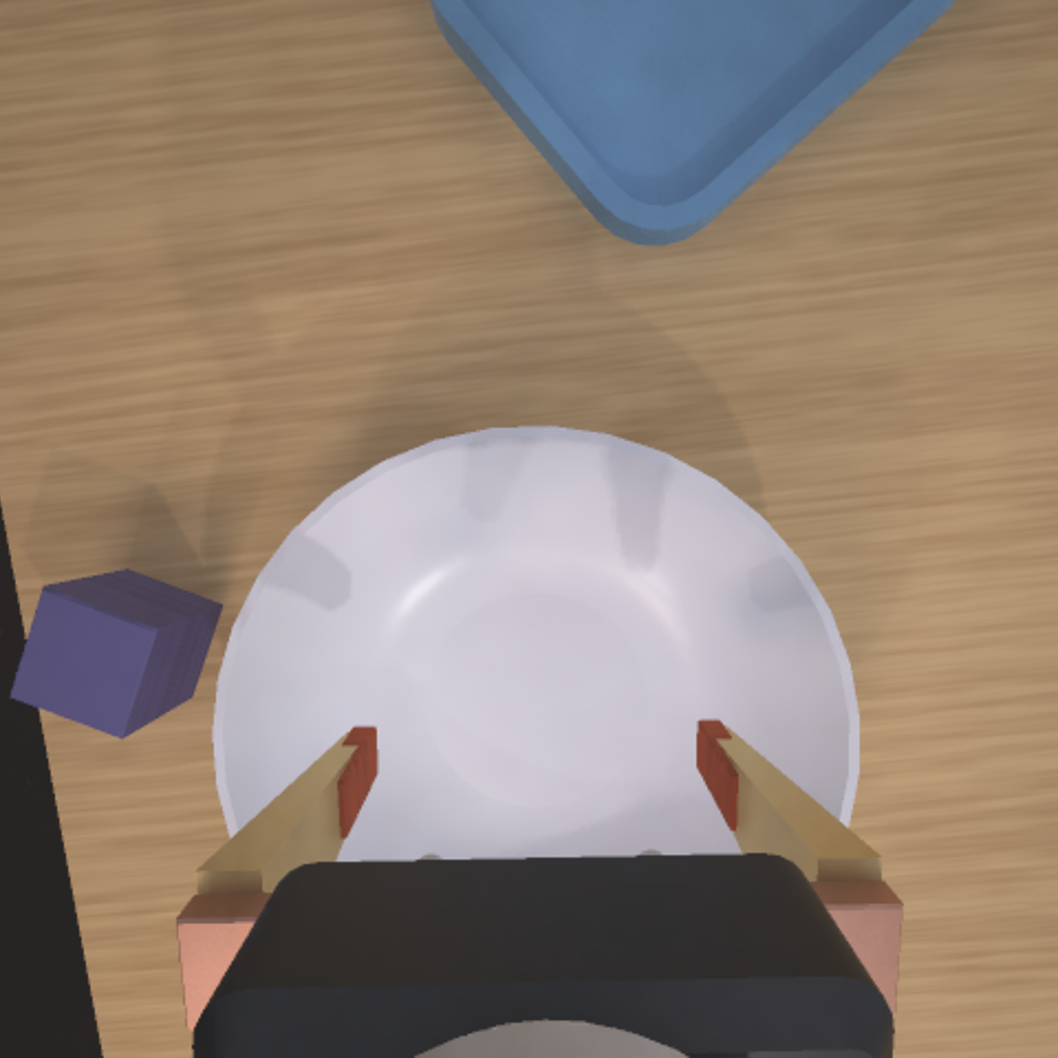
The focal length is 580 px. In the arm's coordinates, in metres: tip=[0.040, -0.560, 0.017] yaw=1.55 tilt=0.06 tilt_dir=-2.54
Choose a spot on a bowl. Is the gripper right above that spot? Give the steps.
Bowl: at (534, 653)
Spot straight below the gripper: (540, 685)
Offset right in the image ≈ -0.002 m
Offset up in the image ≈ 0.012 m
Image right, in the arm's axes = (cos(yaw), sin(yaw)) = (cos(1.55), sin(1.55)) = (0.021, 1.000)
Image up, in the arm's axes = (-sin(yaw), cos(yaw)) = (-1.000, 0.021)
Move = offset right · image right + offset up · image up = -0.002 · (0.021, 1.000) + 0.012 · (-1.000, 0.021) = (-0.012, -0.002) m
Target = tip + move = (0.040, -0.560) + (-0.012, -0.002) = (0.028, -0.562) m
Distance to move = √((-0.012)² + (-0.002)²) = 0.012 m
Lined up (within 0.02 m)? 0.012 < 0.02, so yes
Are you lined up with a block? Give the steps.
Block: at (115, 651)
Spot straight below the gripper: (540, 685)
Offset right in the image ≈ -0.129 m
Offset up in the image ≈ 0.022 m
Image right, in the arm's axes = (cos(yaw), sin(yaw)) = (cos(1.55), sin(1.55)) = (0.021, 1.000)
Image up, in the arm's axes = (-sin(yaw), cos(yaw)) = (-1.000, 0.021)
Move = offset right · image right + offset up · image up = -0.129 · (0.021, 1.000) + 0.022 · (-1.000, 0.021) = (-0.025, -0.129) m
Target = tip + move = (0.040, -0.560) + (-0.025, -0.129) = (0.015, -0.689) m
Distance to move = √((-0.025)² + (-0.129)²) = 0.131 m
Lined up (within 0.02 m)? 0.131 ≥ 0.02, so no
